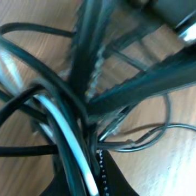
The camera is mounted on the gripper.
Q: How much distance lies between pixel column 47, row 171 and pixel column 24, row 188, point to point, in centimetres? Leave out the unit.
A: 3.8
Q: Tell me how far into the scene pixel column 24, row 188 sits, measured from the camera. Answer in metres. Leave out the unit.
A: 0.226
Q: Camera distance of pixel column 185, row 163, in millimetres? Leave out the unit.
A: 210
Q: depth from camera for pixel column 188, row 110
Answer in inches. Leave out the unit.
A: 9.0
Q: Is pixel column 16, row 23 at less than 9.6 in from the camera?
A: Nope
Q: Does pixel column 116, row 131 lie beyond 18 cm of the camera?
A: Yep
